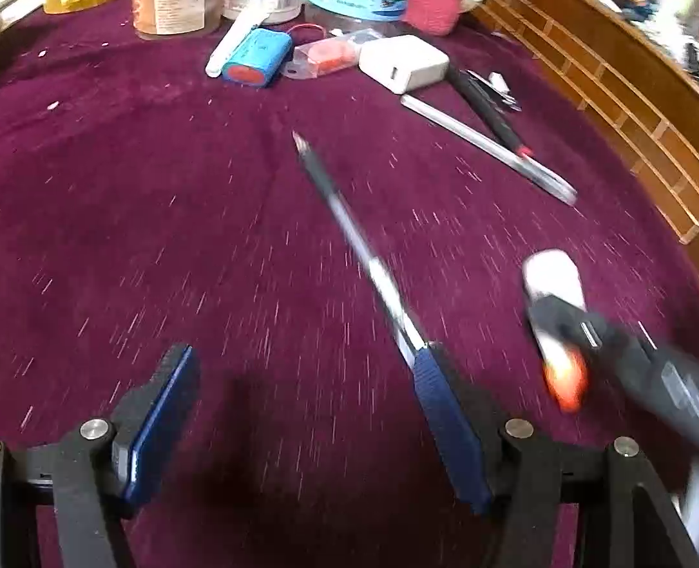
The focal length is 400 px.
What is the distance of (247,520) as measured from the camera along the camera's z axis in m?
0.120

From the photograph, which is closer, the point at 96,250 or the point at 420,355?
the point at 420,355

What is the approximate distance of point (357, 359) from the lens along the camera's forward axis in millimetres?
165

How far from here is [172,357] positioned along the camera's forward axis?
0.335 feet

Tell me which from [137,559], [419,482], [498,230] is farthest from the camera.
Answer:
[498,230]

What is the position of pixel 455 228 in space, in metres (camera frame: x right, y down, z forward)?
(0.060, -0.030, 0.218)

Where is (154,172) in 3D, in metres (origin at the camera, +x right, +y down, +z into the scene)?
(-0.105, -0.060, 0.192)

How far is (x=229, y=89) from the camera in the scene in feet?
0.794

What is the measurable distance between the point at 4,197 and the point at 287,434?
0.200 m

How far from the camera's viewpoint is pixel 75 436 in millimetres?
67

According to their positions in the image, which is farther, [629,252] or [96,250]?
[629,252]

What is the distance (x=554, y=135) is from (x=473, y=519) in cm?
30.3

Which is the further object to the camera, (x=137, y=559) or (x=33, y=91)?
(x=33, y=91)

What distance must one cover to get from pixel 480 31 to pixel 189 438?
464mm

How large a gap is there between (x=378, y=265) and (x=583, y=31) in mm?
958

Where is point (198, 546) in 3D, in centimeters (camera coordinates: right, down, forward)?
(-4.9, 9.4, 11.1)

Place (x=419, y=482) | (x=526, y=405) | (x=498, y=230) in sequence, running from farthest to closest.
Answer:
(x=498, y=230)
(x=526, y=405)
(x=419, y=482)

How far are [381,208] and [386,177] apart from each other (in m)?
0.027

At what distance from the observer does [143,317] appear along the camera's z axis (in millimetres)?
151

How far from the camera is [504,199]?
0.795 feet

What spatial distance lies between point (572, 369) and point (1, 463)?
208 mm

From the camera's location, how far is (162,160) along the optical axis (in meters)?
0.197

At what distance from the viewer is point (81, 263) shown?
0.154 m
